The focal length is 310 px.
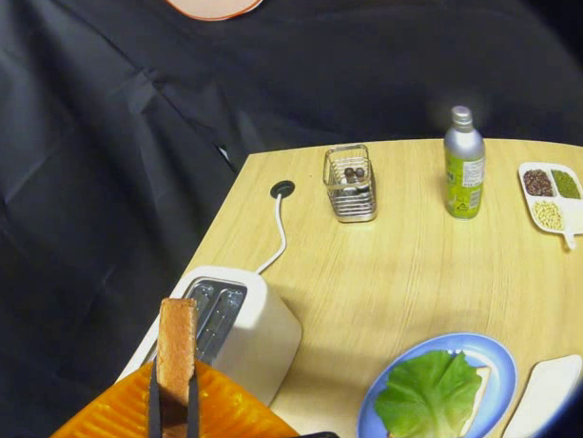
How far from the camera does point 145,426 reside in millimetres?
72

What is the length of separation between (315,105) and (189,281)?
26.32 inches

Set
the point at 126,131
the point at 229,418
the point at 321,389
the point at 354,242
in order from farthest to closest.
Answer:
the point at 126,131 > the point at 354,242 > the point at 321,389 > the point at 229,418

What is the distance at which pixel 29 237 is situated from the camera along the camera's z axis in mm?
574

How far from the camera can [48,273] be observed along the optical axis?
601 mm

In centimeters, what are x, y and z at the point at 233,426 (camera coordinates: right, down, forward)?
(-1.2, 7.9, 8.2)

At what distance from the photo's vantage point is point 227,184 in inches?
43.28

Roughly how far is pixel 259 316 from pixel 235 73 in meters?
0.811

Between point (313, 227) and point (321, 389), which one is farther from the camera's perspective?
point (313, 227)

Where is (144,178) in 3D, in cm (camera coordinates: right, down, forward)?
(-46.7, -15.8, 91.9)

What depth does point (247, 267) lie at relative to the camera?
55.7cm

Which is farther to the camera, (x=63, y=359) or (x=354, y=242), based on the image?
(x=63, y=359)

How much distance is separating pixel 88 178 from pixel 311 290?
27.42 inches

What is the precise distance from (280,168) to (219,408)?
0.678 meters

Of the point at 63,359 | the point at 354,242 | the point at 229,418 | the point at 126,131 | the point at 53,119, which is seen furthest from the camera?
the point at 126,131

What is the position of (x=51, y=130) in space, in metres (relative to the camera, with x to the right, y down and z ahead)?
(-0.633, -0.306, 0.647)

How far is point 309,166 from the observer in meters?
0.698

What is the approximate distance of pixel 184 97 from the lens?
0.927 meters

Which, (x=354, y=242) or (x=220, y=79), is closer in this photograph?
(x=354, y=242)

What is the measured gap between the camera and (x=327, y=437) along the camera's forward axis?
2.82 inches

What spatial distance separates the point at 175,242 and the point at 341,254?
26.51 inches

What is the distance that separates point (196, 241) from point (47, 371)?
0.679 metres

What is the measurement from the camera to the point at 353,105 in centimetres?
74.8
